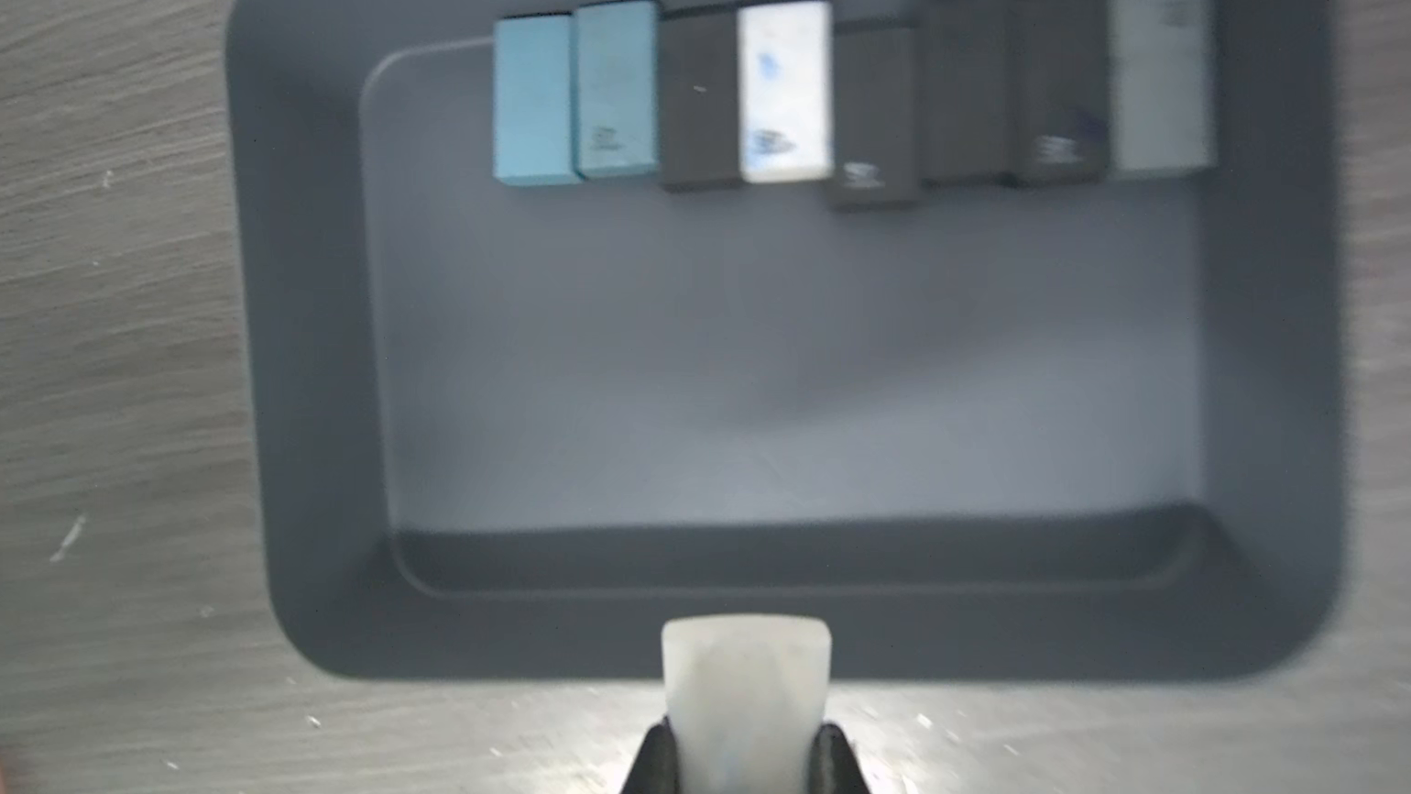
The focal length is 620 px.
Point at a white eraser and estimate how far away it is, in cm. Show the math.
Position in the image: (785, 33)
Edges: (741, 93), (830, 91)
Size in pixels = √((830 − 741)² + (93 − 91)²) = 89 px
Physical size ≈ 2.5 cm
Distance from the camera = focal length × physical size ÷ size in pixels = 620 × 2.5 ÷ 89 = 17.4 cm
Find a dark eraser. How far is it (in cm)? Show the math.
Position in the image: (870, 51)
Edges: (834, 117), (916, 117)
Size in pixels = 916 − 834 = 82 px
Physical size ≈ 2.3 cm
Distance from the camera = focal length × physical size ÷ size in pixels = 620 × 2.3 ÷ 82 = 17.4 cm
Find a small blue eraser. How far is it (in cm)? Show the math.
Position in the image: (614, 28)
Edges: (576, 88), (656, 88)
Size in pixels = 656 − 576 = 80 px
Physical size ≈ 2.4 cm
Distance from the camera = focal length × physical size ÷ size in pixels = 620 × 2.4 ÷ 80 = 18.6 cm
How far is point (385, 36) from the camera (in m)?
0.20
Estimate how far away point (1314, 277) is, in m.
0.14
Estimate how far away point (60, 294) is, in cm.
22.7
